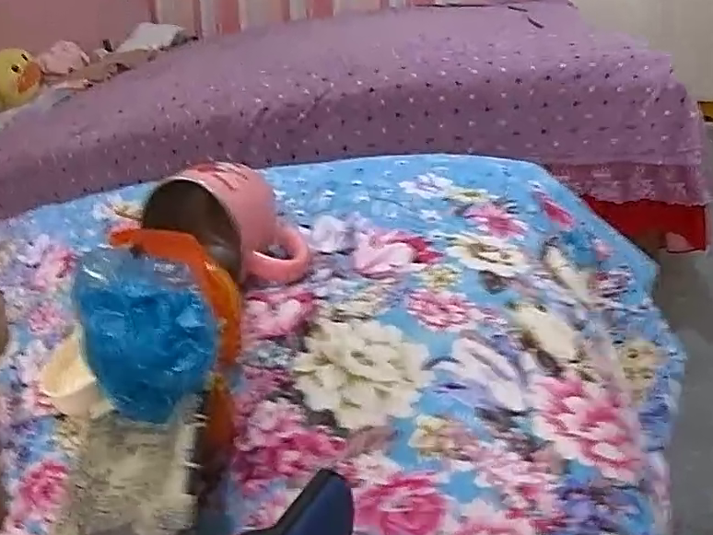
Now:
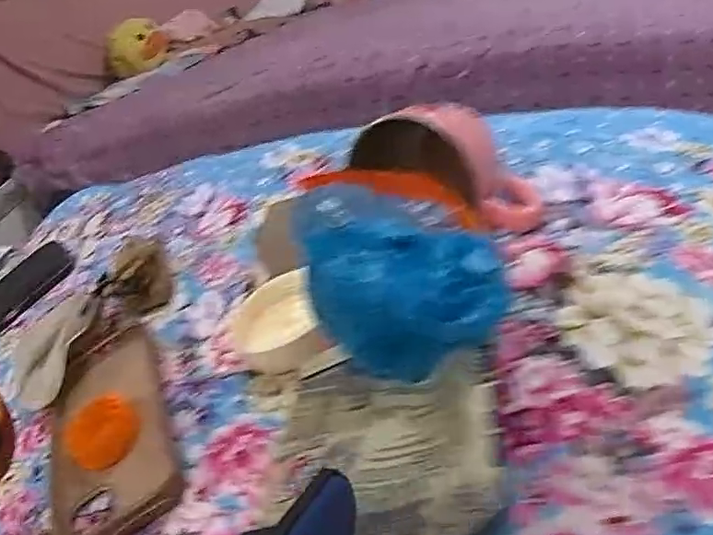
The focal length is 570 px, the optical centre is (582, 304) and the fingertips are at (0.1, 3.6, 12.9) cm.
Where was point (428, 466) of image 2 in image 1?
[145, 493]
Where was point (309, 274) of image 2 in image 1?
[83, 329]
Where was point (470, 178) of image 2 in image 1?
[237, 234]
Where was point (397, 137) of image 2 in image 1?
[185, 196]
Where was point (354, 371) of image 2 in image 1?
[116, 414]
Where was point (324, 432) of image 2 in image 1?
[92, 466]
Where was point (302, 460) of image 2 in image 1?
[76, 489]
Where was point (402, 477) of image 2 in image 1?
[128, 502]
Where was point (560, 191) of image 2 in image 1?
[330, 241]
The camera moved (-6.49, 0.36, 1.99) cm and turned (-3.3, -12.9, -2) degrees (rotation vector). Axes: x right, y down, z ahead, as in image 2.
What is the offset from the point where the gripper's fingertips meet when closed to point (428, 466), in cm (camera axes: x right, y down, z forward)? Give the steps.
In image 1: (145, 493)
Lens distortion: too large to triangulate
Depth ~ 14.4 cm
Right of the camera ~ -4.1 cm
Down from the camera ~ 4.3 cm
From the fingertips = (right, down, depth) - fingertips = (-4.1, 4.3, 14.4) - (0.1, 3.6, 12.9) = (-4.2, 0.7, 1.5) cm
Would the fingertips close on that exact spot? maybe
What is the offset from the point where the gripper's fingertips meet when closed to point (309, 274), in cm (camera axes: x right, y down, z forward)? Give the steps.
In image 1: (83, 329)
Lens distortion: too large to triangulate
Depth ~ 18.2 cm
Right of the camera ~ -9.5 cm
Down from the camera ~ -1.0 cm
From the fingertips = (right, down, depth) - fingertips = (-9.5, -1.0, 18.2) - (0.1, 3.6, 12.9) = (-9.6, -4.6, 5.3) cm
Would the fingertips close on that exact spot? no
